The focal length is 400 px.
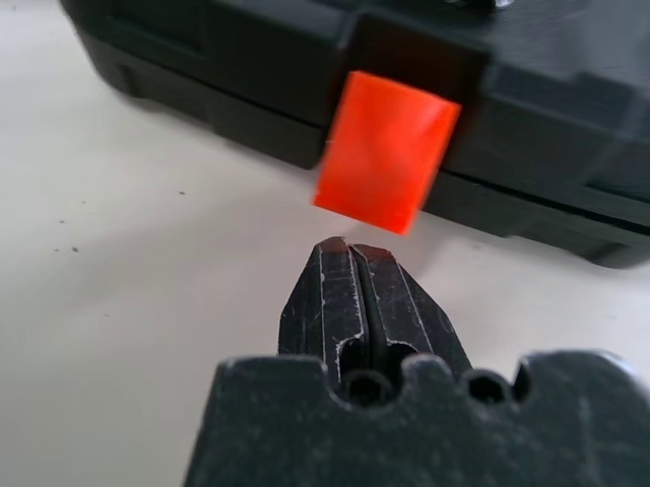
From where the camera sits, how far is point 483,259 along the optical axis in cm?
14.2

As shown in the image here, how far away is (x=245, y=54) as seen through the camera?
0.112 metres

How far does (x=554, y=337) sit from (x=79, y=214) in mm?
159

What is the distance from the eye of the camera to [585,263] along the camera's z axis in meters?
0.150

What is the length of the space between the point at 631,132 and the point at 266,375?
10.7 centimetres

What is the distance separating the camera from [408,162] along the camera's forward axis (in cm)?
10.4

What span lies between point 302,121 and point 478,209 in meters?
0.064

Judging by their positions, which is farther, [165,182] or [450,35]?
[165,182]

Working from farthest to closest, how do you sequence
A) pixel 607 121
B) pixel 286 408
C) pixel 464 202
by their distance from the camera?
pixel 464 202 → pixel 607 121 → pixel 286 408

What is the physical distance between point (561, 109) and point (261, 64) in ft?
0.260

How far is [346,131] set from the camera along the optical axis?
0.106 metres

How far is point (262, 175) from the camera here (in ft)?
0.482

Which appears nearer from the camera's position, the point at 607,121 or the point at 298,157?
the point at 607,121

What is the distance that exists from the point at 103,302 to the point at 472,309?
114 millimetres

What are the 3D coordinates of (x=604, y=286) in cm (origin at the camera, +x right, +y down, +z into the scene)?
(10.3, 1.7, 14.6)

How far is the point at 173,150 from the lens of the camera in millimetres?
147

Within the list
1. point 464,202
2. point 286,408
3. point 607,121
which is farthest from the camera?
point 464,202

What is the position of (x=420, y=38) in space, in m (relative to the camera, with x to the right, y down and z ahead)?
(0.026, -0.053, 0.104)

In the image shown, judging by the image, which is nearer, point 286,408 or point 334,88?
point 286,408

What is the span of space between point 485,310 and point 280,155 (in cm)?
8.7

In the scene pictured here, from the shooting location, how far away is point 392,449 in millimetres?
48

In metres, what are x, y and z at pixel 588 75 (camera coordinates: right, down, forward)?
(0.067, -0.042, 0.101)

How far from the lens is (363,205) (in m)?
0.109
